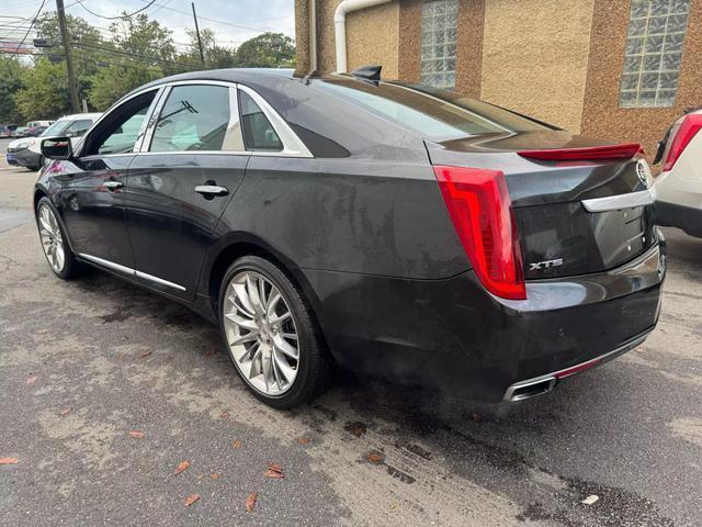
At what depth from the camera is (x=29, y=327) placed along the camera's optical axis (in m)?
3.70

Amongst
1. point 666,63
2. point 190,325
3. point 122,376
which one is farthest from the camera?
point 666,63

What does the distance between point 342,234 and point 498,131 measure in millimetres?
962

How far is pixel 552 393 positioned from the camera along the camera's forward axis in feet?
8.86

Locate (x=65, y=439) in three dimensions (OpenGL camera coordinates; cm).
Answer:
(-131, -81, -242)

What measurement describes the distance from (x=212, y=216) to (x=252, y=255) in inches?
12.6

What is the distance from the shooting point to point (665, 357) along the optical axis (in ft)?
10.2

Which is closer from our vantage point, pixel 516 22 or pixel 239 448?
pixel 239 448

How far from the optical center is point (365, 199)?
6.63 feet

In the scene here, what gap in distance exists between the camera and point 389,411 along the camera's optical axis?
2613 mm

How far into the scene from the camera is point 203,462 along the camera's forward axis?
2.24 meters

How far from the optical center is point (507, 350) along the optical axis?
1808 mm

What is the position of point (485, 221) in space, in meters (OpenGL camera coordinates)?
(0.45, 0.14, -1.78)

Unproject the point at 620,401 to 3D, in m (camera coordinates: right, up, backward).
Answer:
(1.34, -0.69, -2.63)

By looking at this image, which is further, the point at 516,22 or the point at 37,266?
the point at 516,22

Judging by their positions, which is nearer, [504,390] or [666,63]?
[504,390]

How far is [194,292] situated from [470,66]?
7996 mm

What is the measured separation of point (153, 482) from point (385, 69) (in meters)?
9.91

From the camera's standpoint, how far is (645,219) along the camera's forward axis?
2.29 meters

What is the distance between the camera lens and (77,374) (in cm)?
301

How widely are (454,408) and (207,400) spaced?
1259 millimetres

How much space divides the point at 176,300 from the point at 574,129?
24.4 feet

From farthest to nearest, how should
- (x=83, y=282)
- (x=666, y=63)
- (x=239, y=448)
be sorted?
(x=666, y=63), (x=83, y=282), (x=239, y=448)
